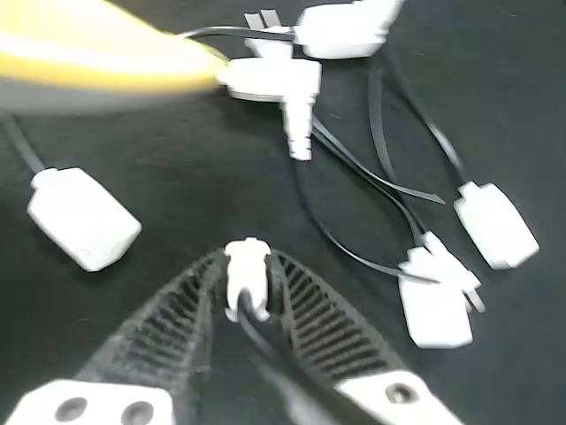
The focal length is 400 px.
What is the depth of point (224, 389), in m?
0.22
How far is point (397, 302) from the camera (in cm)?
25.5
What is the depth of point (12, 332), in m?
0.20
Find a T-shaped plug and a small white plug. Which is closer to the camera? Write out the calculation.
T-shaped plug: pixel (279, 84), depth ≈ 24.3 cm
Small white plug: pixel (246, 282), depth ≈ 11.9 cm
Comparison: 11.9 < 24.3
Answer: small white plug
